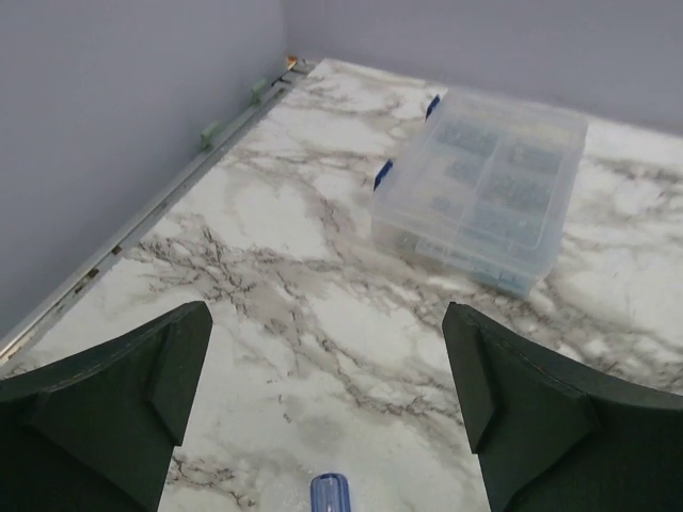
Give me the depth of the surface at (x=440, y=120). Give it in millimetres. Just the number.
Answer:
385
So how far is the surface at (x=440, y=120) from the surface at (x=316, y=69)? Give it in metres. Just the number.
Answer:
0.216
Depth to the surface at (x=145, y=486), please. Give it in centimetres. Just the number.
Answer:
10.5
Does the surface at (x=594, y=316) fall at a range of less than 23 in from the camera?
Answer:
yes
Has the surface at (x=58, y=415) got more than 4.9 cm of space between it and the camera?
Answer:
yes
